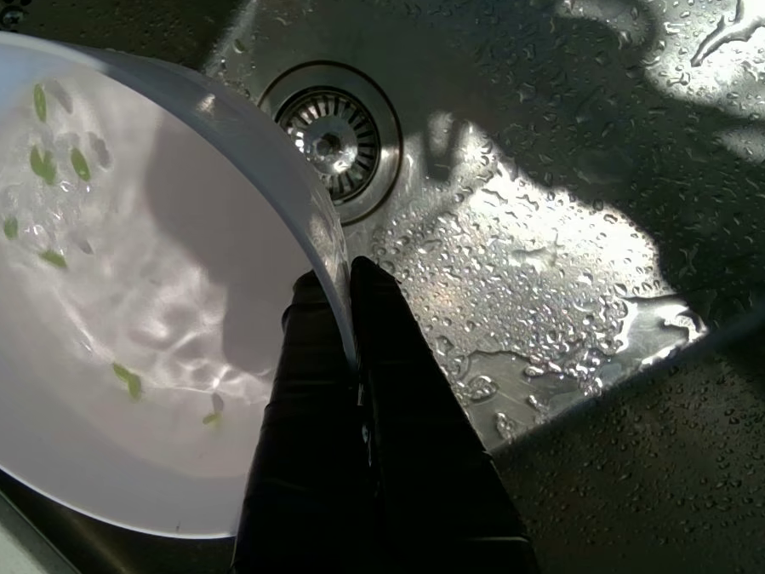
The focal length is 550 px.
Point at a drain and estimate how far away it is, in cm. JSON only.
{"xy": [325, 104], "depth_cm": 37.5}
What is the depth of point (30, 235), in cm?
16.0
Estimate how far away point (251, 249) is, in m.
0.16
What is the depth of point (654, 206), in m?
0.33
